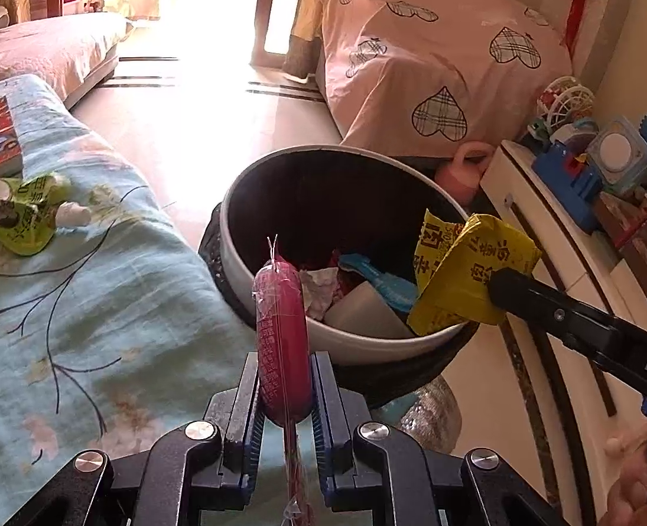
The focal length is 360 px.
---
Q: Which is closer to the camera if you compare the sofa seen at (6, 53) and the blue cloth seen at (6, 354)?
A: In the comparison between the sofa seen at (6, 53) and the blue cloth seen at (6, 354), the closer to the camera is the blue cloth.
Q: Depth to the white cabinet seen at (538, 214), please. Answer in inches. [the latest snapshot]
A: The distance from the camera to the white cabinet seen at (538, 214) is 37.3 inches.
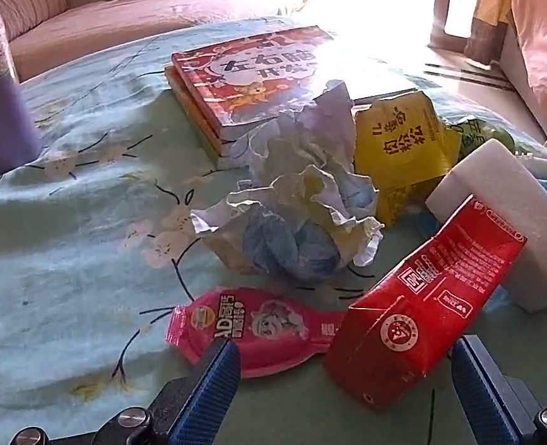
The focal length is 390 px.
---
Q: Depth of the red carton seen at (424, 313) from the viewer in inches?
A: From the viewpoint of this photo, the red carton seen at (424, 313) is 4.4 inches away.
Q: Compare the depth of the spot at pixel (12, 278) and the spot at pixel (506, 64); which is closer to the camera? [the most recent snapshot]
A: Measured from the camera, the closer of the spot at pixel (12, 278) and the spot at pixel (506, 64) is the spot at pixel (12, 278).
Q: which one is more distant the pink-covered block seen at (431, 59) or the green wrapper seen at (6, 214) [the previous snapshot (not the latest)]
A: Comparing how far the pink-covered block seen at (431, 59) and the green wrapper seen at (6, 214) are from the camera, the farther is the pink-covered block.
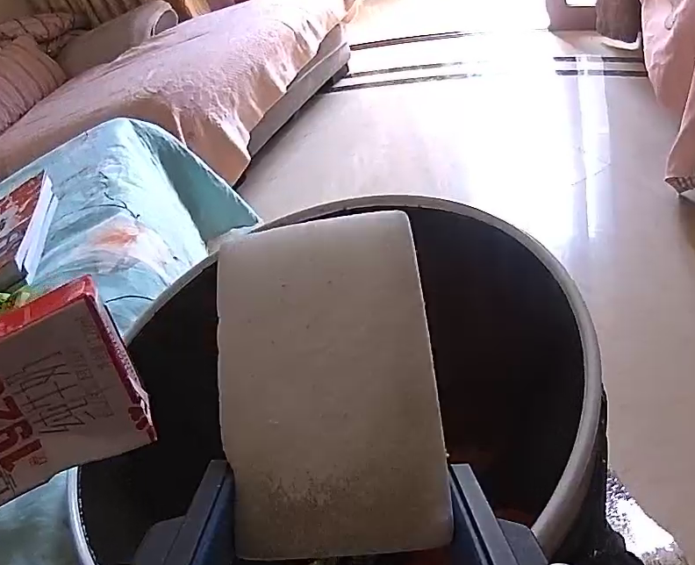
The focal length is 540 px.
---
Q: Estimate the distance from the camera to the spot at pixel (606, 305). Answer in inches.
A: Seen from the camera, the spot at pixel (606, 305) lies at a depth of 31.8 inches.
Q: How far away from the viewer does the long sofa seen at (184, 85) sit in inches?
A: The z-distance from the camera to the long sofa seen at (184, 85) is 50.0 inches.
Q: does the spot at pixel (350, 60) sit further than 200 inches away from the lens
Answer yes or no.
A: No
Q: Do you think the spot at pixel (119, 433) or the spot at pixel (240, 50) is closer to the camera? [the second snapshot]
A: Comparing the spot at pixel (119, 433) and the spot at pixel (240, 50), the smaller distance from the camera belongs to the spot at pixel (119, 433).
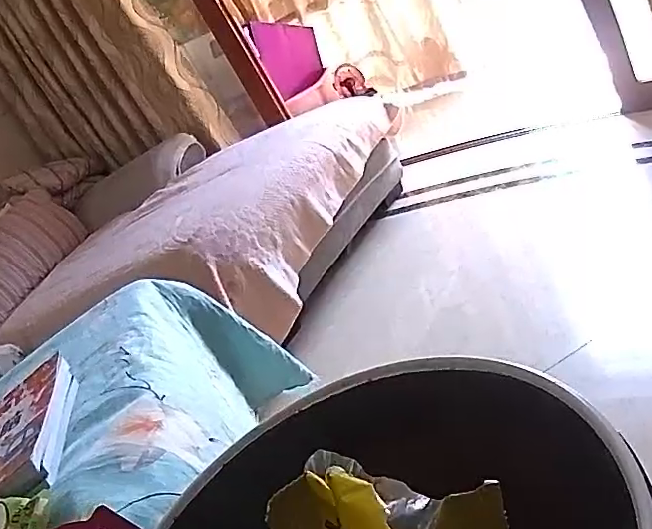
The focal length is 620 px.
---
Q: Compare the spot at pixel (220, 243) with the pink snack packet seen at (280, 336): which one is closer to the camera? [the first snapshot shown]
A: Looking at the spot at pixel (220, 243) and the pink snack packet seen at (280, 336), the camera sits closer to the pink snack packet seen at (280, 336).
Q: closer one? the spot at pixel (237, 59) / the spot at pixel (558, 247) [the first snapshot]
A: In the depth comparison of the spot at pixel (237, 59) and the spot at pixel (558, 247), the closer one is the spot at pixel (558, 247).
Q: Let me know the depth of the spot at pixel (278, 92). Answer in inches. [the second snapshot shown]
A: In camera coordinates, the spot at pixel (278, 92) has a depth of 10.7 inches.
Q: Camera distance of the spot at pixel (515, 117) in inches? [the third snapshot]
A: From where the picture was taken, the spot at pixel (515, 117) is about 55.1 inches away.
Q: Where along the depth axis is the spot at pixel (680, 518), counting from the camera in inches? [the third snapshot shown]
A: From where the picture was taken, the spot at pixel (680, 518) is about 20.3 inches away.
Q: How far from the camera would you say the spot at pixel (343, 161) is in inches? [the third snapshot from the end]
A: The scene depth at the spot at pixel (343, 161) is 6.5 inches.
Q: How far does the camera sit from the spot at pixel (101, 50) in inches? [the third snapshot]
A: Looking through the camera, the spot at pixel (101, 50) is about 84.0 inches away.
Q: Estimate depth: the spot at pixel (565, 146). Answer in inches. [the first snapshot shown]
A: The spot at pixel (565, 146) appears at a camera distance of 35.5 inches.
